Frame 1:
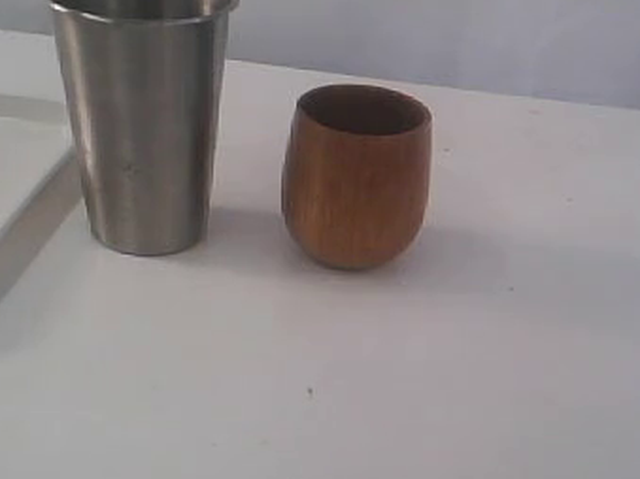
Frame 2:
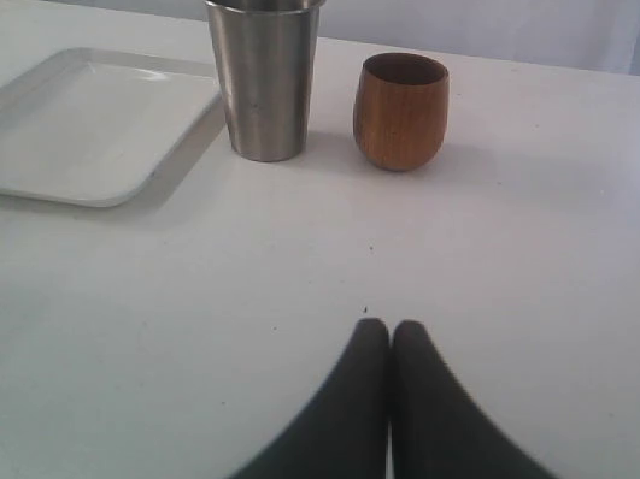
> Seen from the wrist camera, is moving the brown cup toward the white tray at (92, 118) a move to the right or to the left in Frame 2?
left
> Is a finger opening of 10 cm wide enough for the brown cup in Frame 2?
Yes
